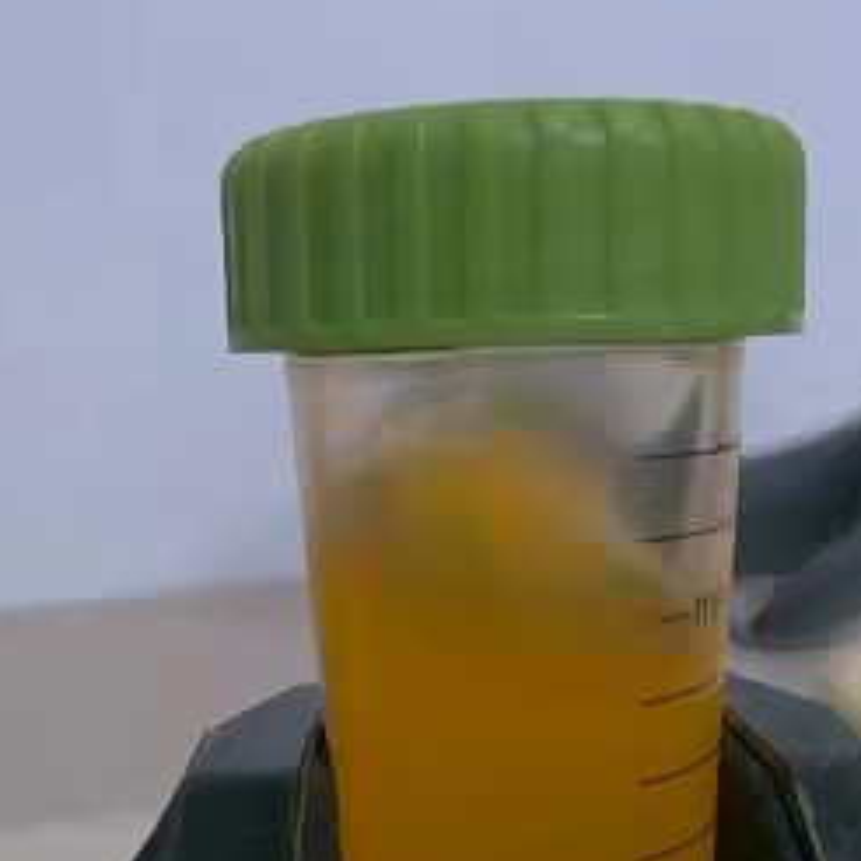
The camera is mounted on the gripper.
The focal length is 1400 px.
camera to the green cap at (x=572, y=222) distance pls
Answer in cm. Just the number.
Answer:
6.7
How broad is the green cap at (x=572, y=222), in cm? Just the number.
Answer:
1.2
